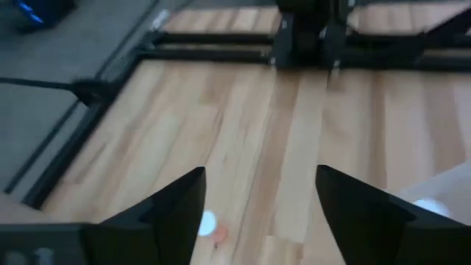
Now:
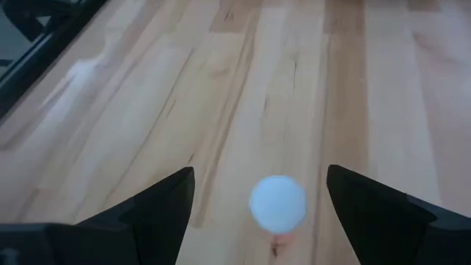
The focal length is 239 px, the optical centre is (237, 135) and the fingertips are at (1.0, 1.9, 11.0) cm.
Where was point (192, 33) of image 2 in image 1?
[186, 104]
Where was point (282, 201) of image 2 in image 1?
[205, 221]
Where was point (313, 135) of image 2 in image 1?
[247, 181]
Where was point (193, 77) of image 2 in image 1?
[184, 139]
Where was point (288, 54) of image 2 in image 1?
[243, 123]
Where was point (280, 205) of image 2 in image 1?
[204, 223]
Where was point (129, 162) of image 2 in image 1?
[144, 194]
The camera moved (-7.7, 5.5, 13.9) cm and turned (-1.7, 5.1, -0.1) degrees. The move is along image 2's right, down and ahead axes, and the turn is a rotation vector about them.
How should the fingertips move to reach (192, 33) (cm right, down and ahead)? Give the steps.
In image 1: (186, 104)
Lens distortion: small
With the camera's turn undone = (186, 104) rotated by (1.7, -5.1, 0.1) degrees = (163, 96)
Parallax in y = 96 − 33 = 63 px
Pixels from centre = 96 − 135 = -39 px
Depth = (focal length × move down − pixels from centre × move ahead) / parallax = (239 × 5.5 − (-39) × 13.9) / 63 = (1314.5 − (-542.1)) / 63 = 1856.6 / 63 = 29.5 cm
Right of the camera = (x − centre x) × depth / focal length = (192 − 237) × 29.5 / 239 = -5.6 cm
Down from the camera = (y − centre y) × depth / focal length = (33 − 135) × 29.5 / 239 = -12.6 cm
From the fingertips = (right, down, depth) − fingertips = (-5.6, -12.6, 29.5) − (1.0, 1.9, 11.0) = (-6.6, -14.5, 18.5) cm
Between the fingers? no
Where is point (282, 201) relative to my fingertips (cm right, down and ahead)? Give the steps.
In image 1: (205, 221)
Lens distortion: small
With the camera's turn undone = (205, 221) rotated by (1.7, -5.1, 0.1) degrees = (183, 214)
Parallax in x = 183 − 282 = -99 px
Pixels from centre = 183 − 237 = -54 px
Depth = (focal length × move right − pixels from centre × move ahead) / parallax = (239 × (-7.7) − (-54) × 13.9) / (-99) = (-1840.3 − (-750.6)) / (-99) = -1089.7 / (-99) = 11.0 cm
Right of the camera = (x − centre x) × depth / focal length = (282 − 237) × 11.0 / 239 = 2.1 cm
Down from the camera = (y − centre y) × depth / focal length = (201 − 135) × 11.0 / 239 = 3.0 cm
From the fingertips = (right, down, depth) − fingertips = (2.1, 3.0, 11.0) − (1.0, 1.9, 11.0) = (1.1, 1.1, 0.0) cm
Between the fingers? maybe
